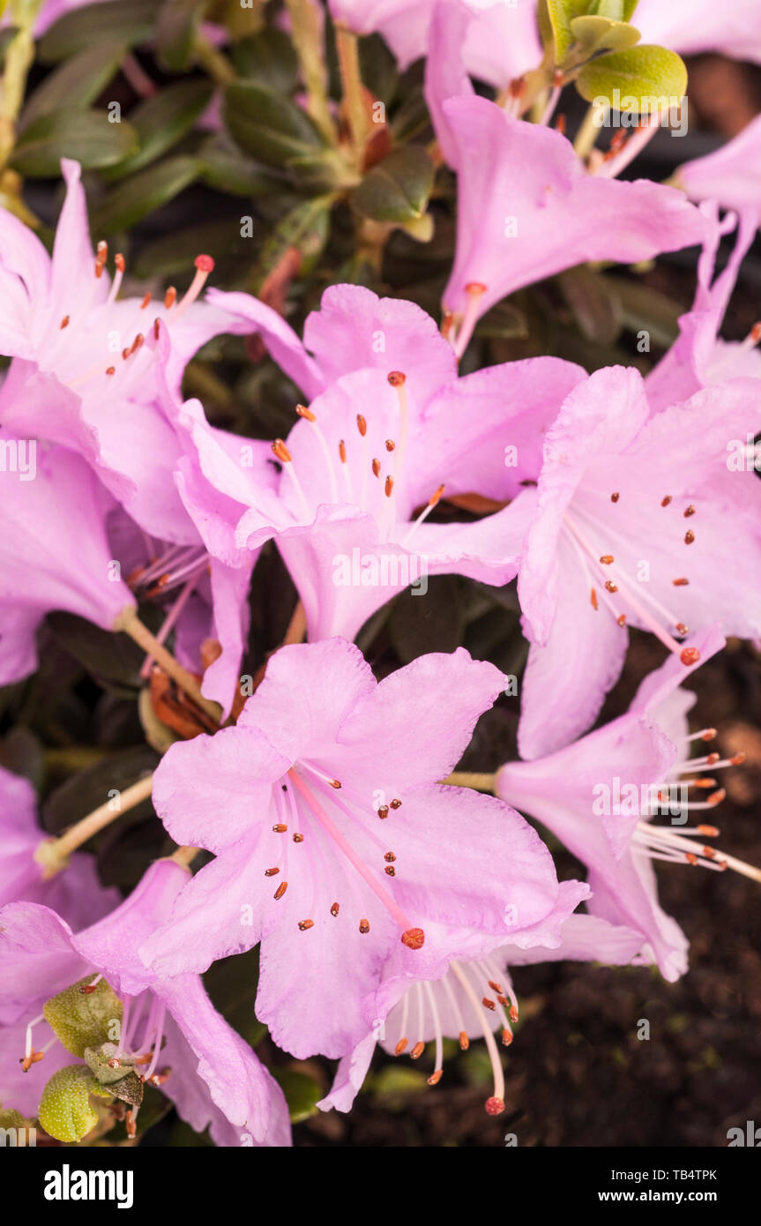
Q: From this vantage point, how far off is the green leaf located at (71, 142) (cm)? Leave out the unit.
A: 26.4
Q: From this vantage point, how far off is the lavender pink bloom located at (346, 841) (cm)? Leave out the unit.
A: 20.3
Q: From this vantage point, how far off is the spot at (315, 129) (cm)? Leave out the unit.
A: 26.1
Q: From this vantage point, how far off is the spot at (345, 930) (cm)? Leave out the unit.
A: 20.2
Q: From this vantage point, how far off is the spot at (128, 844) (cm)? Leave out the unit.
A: 24.9
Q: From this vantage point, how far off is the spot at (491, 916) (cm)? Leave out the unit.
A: 19.4
